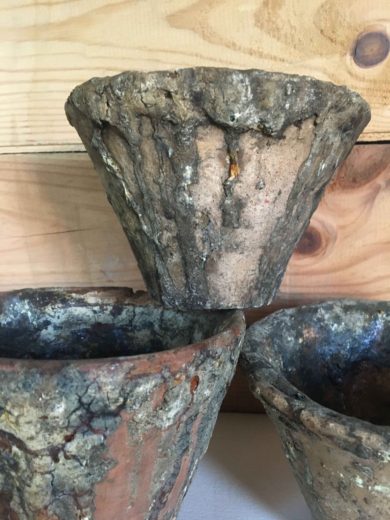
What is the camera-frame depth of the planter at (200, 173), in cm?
22.2
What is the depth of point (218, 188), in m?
0.17
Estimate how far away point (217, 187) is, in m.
0.17
